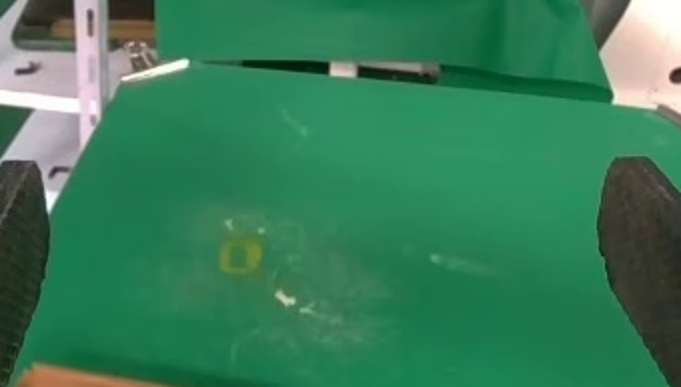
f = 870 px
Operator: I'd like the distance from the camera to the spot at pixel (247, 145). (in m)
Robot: Looks like 0.796 m.
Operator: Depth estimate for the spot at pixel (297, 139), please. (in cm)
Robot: I'd estimate 81.1 cm.
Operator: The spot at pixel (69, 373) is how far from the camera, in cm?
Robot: 50.9 cm.
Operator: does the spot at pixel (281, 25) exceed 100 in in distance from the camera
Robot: no
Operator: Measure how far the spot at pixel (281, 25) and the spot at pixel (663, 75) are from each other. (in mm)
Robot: Around 984 mm, point to point.
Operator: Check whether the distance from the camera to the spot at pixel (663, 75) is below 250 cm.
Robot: yes
